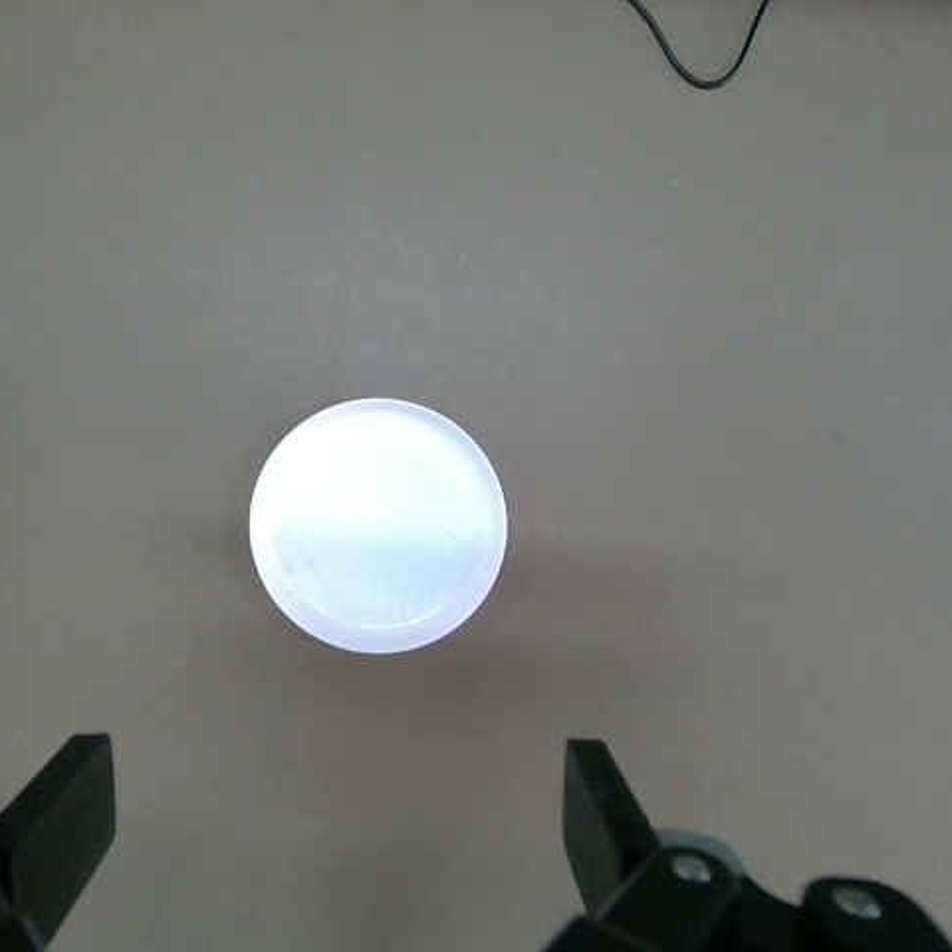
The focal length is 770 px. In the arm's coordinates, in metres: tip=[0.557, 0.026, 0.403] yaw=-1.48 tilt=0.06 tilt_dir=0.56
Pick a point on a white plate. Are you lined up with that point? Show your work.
White plate: at (377, 520)
Where the gripper would land: (392, 525)
Error right in the picture ≈ -0.011 m
Error up in the picture ≈ 0.004 m
Picture right, in the arm's axes = (cos(yaw), sin(yaw)) = (cos(-1.48), sin(-1.48)) = (0.091, -0.996)
Picture up, in the arm's axes = (-sin(yaw), cos(yaw)) = (0.996, 0.091)
Move = error right × picture right + error up × picture up = -0.011 × (0.091, -0.996) + 0.004 × (0.996, 0.091) = (0.003, 0.011) m
Goal = tip + move = (0.557, 0.026) + (0.003, 0.011) = (0.560, 0.037) m
Length of the move = √(0.003² + 0.011²) = 0.011 m
Lined up (within 0.02 m)? 0.011 < 0.02, so yes
